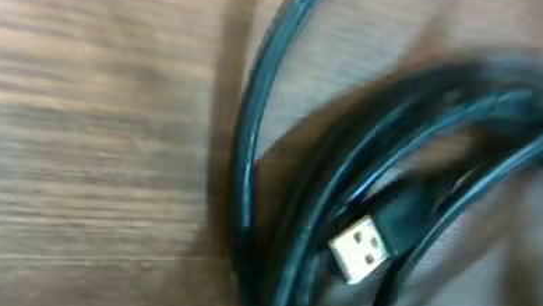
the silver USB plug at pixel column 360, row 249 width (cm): 1.3
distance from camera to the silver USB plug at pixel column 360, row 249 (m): 0.113
